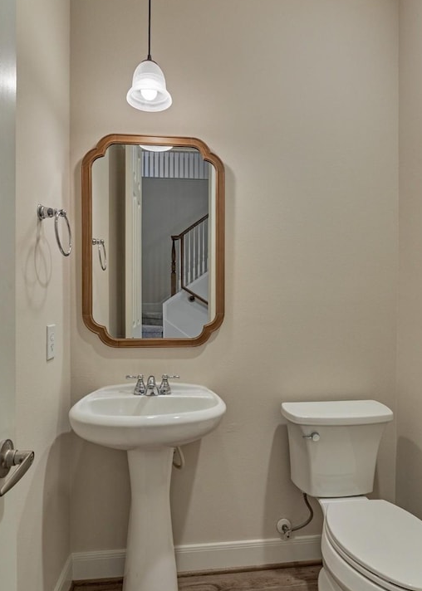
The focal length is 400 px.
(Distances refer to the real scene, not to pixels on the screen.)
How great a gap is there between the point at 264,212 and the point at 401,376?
3.32ft

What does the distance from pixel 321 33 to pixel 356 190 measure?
74 cm

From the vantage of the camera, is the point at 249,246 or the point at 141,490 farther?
the point at 249,246

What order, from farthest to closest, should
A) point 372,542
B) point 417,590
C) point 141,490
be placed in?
point 141,490
point 372,542
point 417,590

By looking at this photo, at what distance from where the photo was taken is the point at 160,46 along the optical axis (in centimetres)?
178

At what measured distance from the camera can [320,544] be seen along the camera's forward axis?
1834 millimetres

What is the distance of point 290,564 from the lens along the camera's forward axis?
179 cm

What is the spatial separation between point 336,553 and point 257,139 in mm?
1653

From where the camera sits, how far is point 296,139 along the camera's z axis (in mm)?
1842

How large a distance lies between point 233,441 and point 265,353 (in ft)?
1.41

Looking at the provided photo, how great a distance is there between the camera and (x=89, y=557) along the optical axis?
1.71m

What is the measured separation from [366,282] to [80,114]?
4.92 ft

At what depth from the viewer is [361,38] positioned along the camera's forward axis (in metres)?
1.89

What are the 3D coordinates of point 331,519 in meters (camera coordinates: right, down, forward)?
(0.42, 0.79, 1.36)

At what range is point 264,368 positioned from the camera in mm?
1816

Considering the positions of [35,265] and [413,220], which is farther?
[413,220]

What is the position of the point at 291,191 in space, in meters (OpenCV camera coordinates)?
(0.37, -0.48, 1.83)

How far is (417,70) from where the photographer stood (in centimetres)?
178

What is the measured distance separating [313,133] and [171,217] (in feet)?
2.55

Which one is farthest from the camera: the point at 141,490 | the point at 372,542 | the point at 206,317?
the point at 206,317

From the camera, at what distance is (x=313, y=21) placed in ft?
6.10

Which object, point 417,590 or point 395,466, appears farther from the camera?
point 395,466

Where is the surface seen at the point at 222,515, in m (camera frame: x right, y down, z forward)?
(0.05, 1.01, 1.78)
